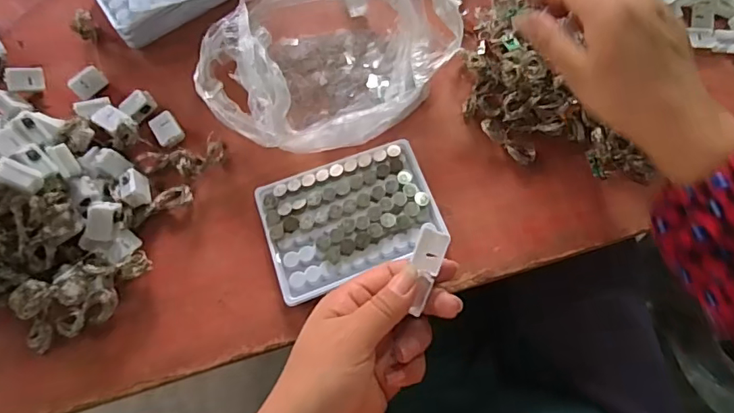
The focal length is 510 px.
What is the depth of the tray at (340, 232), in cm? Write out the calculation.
Edges: (268, 249), (430, 193)
Real size ≈ 13.2 cm
Size in the image = √((430 - 268)² + (249 - 193)²) = 171 px
Depth = focal length · real size / size in the image = 510 · 13.2 / 171 = 39.4 cm
